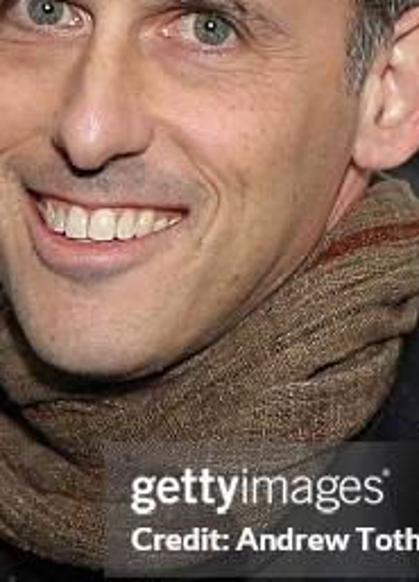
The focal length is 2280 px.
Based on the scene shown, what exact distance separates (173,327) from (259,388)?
0.29 feet

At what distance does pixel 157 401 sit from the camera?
1615 mm

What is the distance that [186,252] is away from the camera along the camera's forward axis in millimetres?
1537

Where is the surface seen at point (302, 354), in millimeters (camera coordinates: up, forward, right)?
(-44, 1594, 65)

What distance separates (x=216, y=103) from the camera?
1.52 metres

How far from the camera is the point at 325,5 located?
1573mm

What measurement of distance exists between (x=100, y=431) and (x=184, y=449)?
2.7 inches

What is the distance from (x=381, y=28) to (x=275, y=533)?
37 cm

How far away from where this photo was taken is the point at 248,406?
1.60 m

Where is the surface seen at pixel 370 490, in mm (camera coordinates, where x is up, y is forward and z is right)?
(-144, 1656, 116)

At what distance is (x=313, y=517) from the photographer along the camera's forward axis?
165cm

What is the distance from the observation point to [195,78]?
1515 millimetres

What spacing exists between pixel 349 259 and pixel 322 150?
9 cm

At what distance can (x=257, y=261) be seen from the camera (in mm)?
1562

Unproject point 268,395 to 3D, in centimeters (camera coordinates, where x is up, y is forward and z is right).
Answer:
(-7, 160, 4)

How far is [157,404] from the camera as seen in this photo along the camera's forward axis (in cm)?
162

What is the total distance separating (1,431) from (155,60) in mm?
415

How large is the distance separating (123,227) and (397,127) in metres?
0.24
